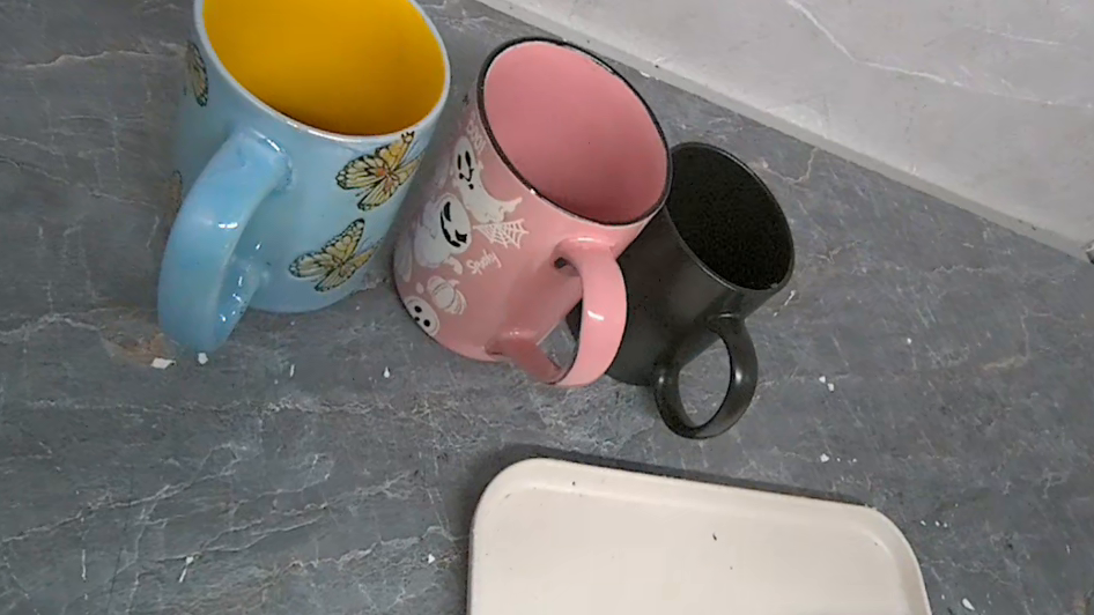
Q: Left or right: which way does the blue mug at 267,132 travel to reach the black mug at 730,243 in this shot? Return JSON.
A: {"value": "right"}
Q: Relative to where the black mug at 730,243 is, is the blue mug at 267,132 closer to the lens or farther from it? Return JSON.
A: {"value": "closer"}
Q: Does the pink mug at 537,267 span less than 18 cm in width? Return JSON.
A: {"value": true}
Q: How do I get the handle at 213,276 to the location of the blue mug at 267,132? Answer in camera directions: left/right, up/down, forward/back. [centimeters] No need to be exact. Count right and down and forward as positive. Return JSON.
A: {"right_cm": 1, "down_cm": -4, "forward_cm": 1}
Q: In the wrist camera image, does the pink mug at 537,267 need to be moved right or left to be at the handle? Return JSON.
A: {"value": "left"}
